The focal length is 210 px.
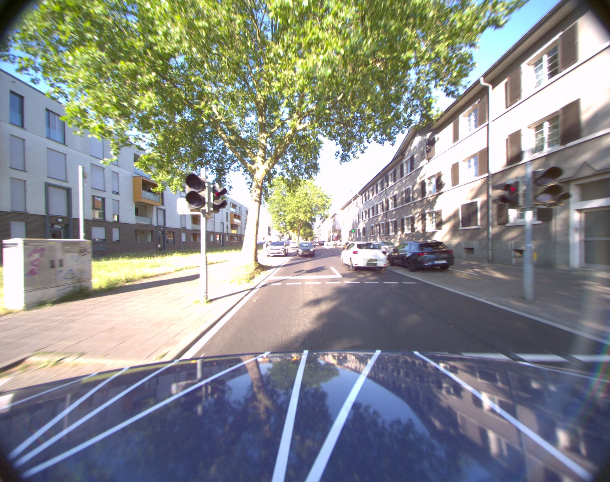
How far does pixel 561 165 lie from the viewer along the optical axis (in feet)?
26.9

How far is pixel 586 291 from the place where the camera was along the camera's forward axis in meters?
5.98

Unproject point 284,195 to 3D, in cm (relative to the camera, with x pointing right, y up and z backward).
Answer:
(-549, 1198, -5324)

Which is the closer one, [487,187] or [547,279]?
[547,279]

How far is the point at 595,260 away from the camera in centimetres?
772

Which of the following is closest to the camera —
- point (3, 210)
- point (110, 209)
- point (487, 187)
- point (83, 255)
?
point (83, 255)

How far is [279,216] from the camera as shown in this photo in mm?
54044

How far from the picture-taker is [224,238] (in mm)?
51153

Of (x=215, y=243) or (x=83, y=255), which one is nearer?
(x=83, y=255)

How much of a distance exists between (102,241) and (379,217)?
3107 centimetres

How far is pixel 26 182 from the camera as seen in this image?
596 inches

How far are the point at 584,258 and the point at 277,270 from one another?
42.1ft

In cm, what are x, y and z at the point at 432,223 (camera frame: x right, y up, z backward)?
(1023, 164, -1738)

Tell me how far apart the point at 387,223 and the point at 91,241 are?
1196 inches

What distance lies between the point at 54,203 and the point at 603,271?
31859mm

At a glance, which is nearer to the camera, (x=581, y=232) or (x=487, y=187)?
(x=581, y=232)

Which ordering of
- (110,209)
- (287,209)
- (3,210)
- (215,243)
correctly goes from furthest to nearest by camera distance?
(287,209) → (215,243) → (110,209) → (3,210)

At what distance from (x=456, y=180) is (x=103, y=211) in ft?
100

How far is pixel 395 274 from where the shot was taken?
35.3 ft

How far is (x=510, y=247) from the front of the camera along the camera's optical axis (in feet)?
33.6

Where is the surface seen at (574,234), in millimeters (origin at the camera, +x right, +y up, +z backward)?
(10141, 333, -8085)

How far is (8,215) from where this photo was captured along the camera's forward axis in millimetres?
14255

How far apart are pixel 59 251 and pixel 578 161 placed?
52.9 feet
